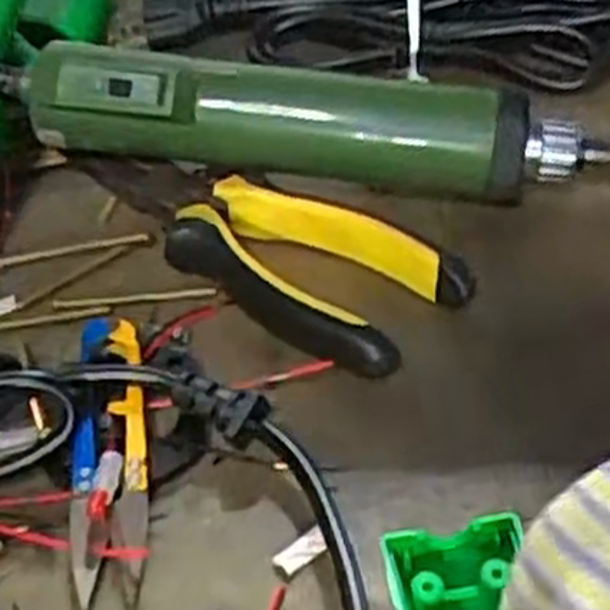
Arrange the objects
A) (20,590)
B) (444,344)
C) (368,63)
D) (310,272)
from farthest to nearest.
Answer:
(368,63)
(310,272)
(444,344)
(20,590)

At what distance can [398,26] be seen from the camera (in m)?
0.499

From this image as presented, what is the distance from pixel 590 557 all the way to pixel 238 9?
1.280 ft

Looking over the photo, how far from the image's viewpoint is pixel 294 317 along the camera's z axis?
13.78 inches

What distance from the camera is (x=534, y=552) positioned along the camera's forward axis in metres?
0.194

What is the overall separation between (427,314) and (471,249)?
0.126ft

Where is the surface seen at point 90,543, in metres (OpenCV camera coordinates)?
(-0.059, 0.065, 0.300)

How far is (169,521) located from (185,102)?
0.514ft

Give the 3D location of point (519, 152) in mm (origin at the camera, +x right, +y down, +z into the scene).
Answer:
(76, -54, 387)

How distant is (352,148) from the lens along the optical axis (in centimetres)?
40.2

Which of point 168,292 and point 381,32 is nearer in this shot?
point 168,292

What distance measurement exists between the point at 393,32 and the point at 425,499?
26.0 centimetres

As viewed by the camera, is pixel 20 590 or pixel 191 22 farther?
pixel 191 22

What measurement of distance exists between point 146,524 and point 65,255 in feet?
0.433

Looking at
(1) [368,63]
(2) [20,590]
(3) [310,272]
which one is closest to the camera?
(2) [20,590]

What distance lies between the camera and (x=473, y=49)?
48.0cm

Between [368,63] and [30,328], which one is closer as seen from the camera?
[30,328]

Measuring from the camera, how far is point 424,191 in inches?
16.04

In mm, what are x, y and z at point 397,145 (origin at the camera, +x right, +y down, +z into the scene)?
(34, -59, 401)

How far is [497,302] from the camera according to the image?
36.8cm

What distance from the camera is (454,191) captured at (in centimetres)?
40.7

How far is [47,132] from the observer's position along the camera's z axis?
399 mm

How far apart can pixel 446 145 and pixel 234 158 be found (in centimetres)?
7.8
